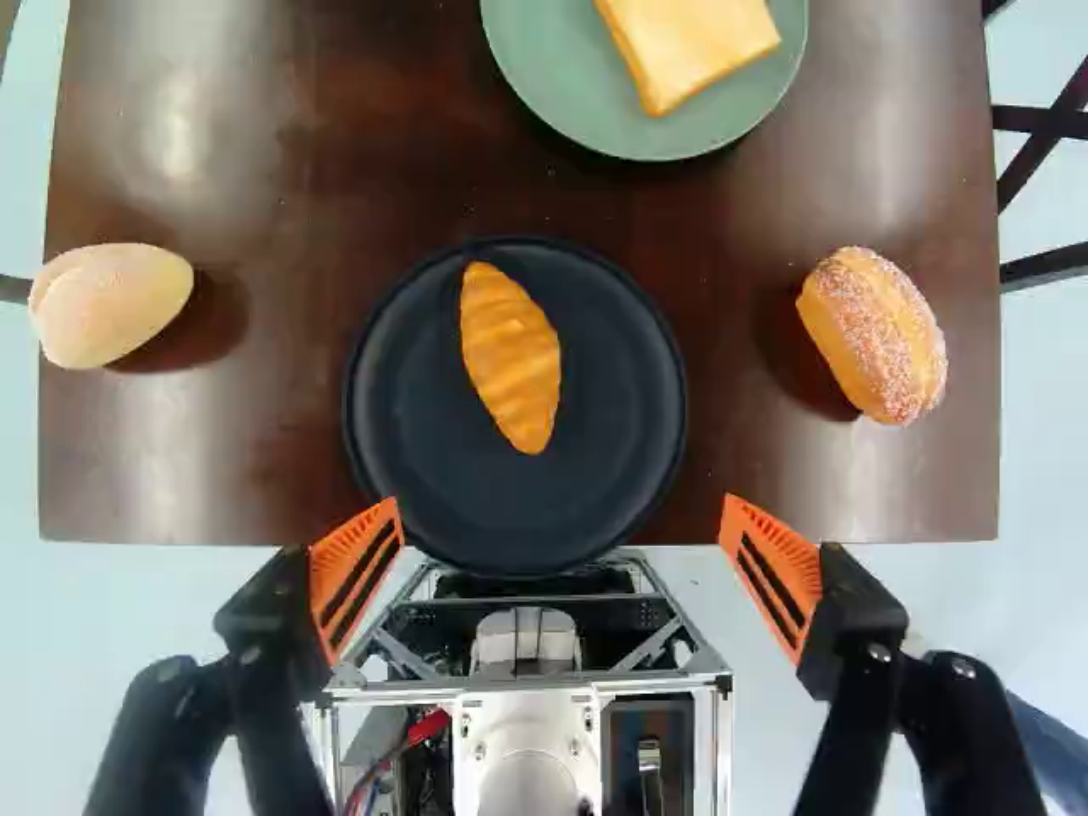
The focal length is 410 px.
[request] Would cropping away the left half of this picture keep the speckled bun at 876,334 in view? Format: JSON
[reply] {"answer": "yes"}
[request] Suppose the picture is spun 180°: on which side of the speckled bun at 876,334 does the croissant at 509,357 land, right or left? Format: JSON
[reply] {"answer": "right"}
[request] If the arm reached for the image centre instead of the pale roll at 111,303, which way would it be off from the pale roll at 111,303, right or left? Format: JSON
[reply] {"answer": "right"}
